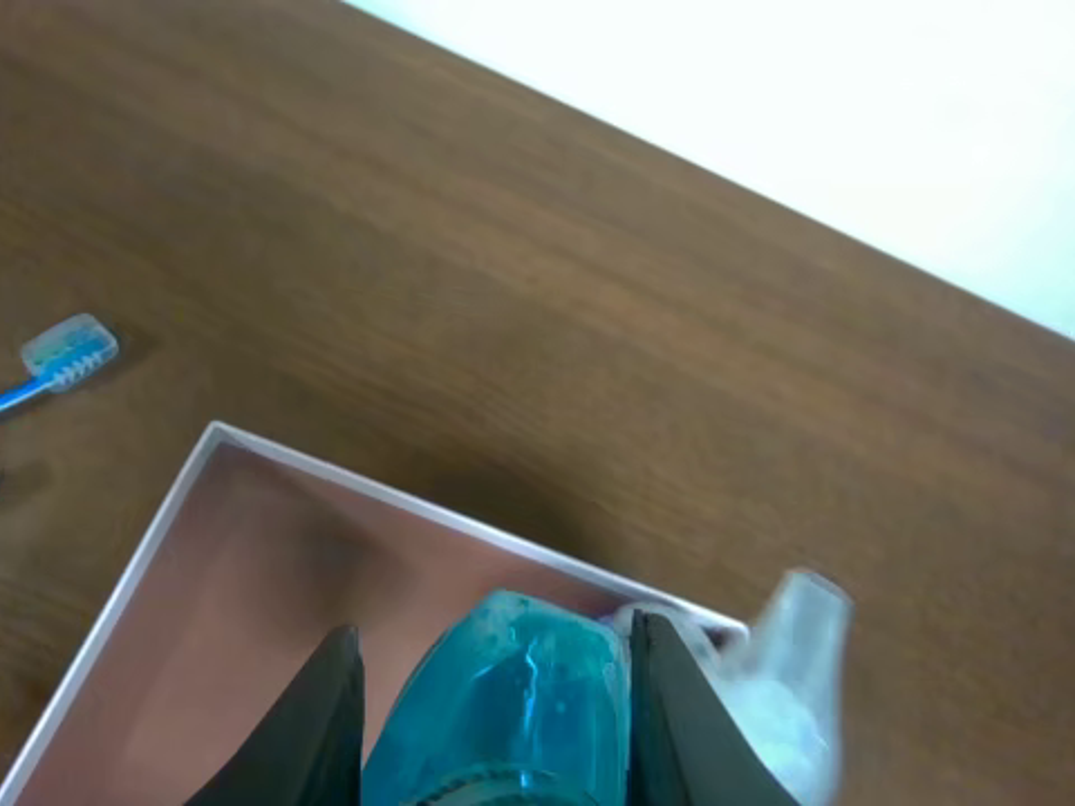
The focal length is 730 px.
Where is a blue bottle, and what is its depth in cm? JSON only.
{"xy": [507, 726], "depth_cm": 7.1}
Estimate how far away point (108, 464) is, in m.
0.33
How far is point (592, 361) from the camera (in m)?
0.39
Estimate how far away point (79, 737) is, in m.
0.28
